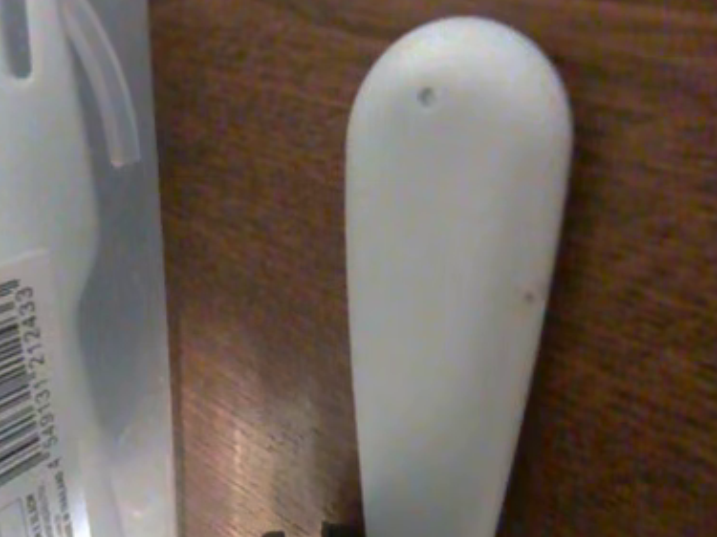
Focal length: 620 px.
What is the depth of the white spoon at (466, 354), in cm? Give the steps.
Actual size ≈ 2.1 cm
Edge pixels: (350, 345), (533, 360)
Size in the image = √((533 - 350)² + (360 - 345)²) = 184 px
Distance = focal length × actual size / size in the image = 620 × 2.1 / 184 = 7.1 cm
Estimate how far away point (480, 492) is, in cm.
7.3
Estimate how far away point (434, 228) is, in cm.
6.4
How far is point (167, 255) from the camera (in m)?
0.10
